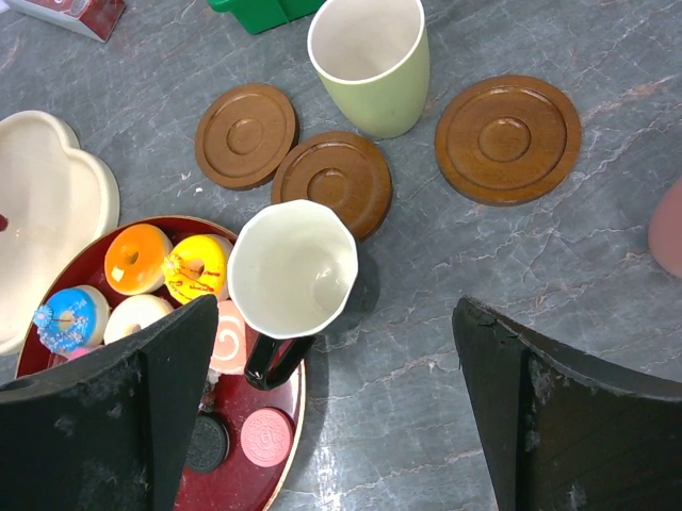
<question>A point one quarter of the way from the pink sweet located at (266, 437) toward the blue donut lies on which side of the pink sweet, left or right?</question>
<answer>left</answer>
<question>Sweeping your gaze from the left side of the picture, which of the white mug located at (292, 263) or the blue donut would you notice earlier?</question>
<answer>the blue donut</answer>
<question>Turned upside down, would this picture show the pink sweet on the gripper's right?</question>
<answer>yes</answer>
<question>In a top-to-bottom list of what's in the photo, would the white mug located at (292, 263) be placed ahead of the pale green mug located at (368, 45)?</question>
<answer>no</answer>
